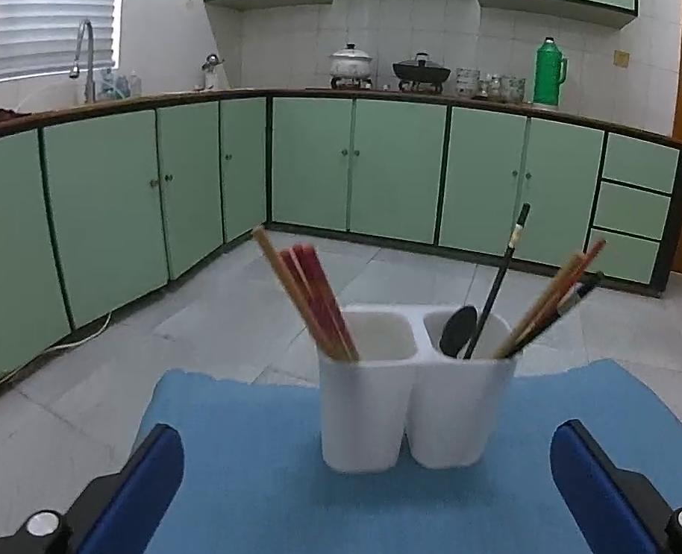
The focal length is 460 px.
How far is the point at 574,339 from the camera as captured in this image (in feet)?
5.056

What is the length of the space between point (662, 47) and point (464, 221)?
62.94 inches

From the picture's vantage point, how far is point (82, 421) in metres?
1.069

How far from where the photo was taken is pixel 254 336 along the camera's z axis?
1.529 meters

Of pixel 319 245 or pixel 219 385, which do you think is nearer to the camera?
pixel 219 385

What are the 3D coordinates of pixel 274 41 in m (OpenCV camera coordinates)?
(-0.453, -1.544, 2.695)

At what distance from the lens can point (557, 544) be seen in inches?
10.97

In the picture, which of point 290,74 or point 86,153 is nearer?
point 86,153

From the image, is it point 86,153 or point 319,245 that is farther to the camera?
point 319,245

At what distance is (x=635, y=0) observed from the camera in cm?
149.7

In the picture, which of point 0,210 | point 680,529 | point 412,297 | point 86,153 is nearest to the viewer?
point 680,529

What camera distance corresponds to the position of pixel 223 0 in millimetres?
2330

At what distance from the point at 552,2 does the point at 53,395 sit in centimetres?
260.5

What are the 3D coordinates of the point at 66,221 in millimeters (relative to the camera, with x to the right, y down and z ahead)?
(-890, -187, 1283)

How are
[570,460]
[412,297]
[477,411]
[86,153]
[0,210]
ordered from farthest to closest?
[412,297]
[86,153]
[0,210]
[477,411]
[570,460]

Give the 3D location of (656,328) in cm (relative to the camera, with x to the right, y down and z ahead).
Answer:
(134.0, 21.0, 160.6)

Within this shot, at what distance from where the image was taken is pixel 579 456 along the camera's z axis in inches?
3.66

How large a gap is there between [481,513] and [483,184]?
6.282 ft

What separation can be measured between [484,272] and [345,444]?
187.9 cm

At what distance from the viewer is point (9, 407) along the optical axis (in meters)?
1.067

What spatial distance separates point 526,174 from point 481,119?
1.067ft

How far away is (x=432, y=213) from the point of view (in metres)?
2.199

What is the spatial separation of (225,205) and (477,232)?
1.215 meters
